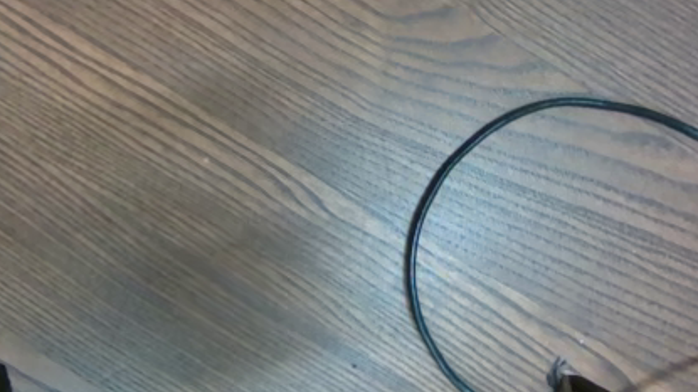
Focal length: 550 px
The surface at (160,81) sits twenty-nine centimetres from the camera.
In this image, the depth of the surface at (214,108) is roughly thirty centimetres.
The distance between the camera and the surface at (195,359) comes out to twenty-nine centimetres.
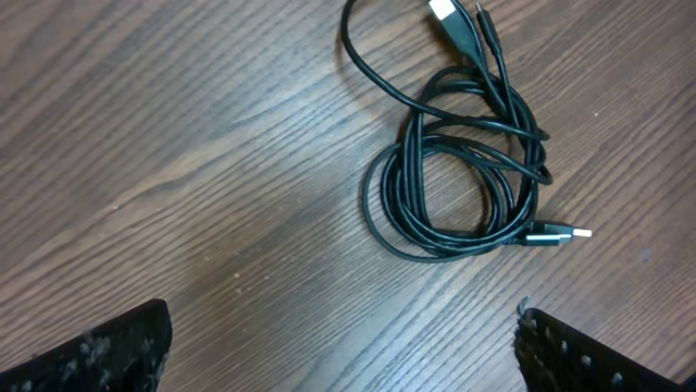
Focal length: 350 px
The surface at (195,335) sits twenty-three centimetres from the camera.
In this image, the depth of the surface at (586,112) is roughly twenty-six centimetres.
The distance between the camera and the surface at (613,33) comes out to twenty-six centimetres.
